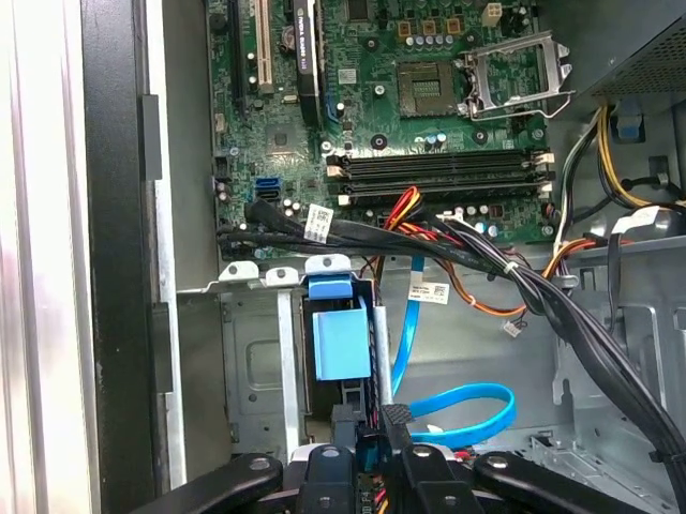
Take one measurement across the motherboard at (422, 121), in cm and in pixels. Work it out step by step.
Real size ≈ 24.1 cm
Edges: (214, 121), (545, 121)
Size in the image = 545 − 214 = 331 px
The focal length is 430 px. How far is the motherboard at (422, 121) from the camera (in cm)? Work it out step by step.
Depth = focal length × real size ÷ size in the image = 430 × 24.1 ÷ 331 = 31.3 cm
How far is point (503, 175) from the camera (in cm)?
30.6
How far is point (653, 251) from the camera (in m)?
0.214
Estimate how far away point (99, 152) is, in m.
0.147
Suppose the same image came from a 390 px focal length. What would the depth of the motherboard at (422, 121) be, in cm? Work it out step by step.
Depth = focal length × real size ÷ size in the image = 390 × 24.1 ÷ 331 = 28.4 cm
